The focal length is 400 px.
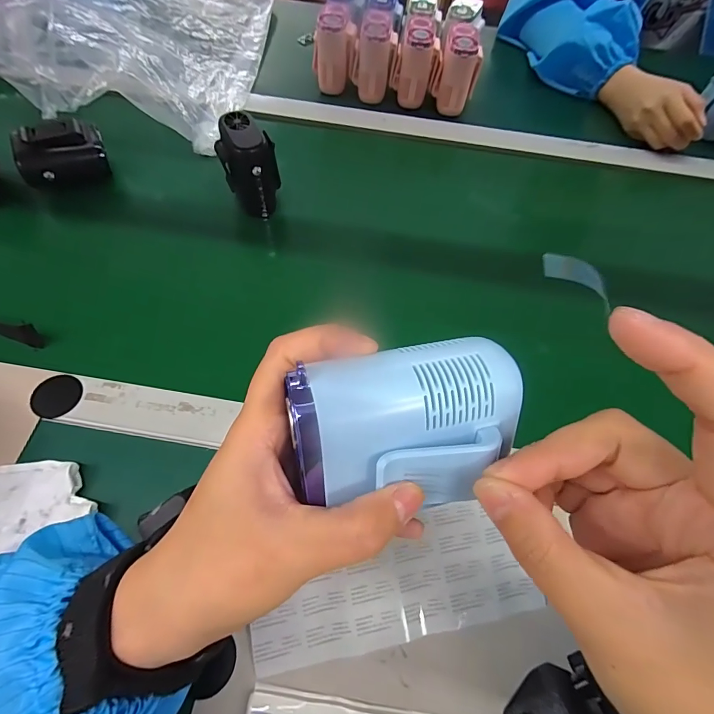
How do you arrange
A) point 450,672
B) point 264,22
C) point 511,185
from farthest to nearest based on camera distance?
point 511,185 > point 264,22 > point 450,672

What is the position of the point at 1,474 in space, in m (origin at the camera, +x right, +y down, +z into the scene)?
(-0.261, 0.086, 0.292)

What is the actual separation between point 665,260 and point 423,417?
1.04 meters

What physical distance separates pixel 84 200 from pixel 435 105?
1.562 ft

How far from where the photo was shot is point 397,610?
0.26 m

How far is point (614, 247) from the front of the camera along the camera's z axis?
0.95 metres

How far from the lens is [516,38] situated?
669 mm

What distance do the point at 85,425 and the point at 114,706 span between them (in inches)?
9.02

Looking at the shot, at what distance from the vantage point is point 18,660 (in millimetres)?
139

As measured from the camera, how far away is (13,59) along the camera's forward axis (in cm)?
51.9

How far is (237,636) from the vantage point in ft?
0.84

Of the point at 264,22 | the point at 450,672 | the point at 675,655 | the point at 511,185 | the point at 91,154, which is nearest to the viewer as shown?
the point at 675,655

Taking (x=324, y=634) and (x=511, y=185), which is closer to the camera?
(x=324, y=634)

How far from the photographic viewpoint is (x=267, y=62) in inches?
28.92

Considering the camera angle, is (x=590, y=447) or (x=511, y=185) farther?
(x=511, y=185)

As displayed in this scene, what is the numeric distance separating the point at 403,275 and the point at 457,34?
30.8 centimetres

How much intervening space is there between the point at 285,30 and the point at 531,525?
0.90 meters

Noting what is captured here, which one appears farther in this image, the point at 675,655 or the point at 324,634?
the point at 324,634

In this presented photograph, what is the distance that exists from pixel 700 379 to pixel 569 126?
74.8cm

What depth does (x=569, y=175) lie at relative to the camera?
923mm

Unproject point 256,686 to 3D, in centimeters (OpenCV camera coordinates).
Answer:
(-6.2, 20.3, 24.5)

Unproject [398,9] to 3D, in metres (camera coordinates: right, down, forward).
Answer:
(0.058, -0.490, 0.562)

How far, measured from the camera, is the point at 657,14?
0.72m
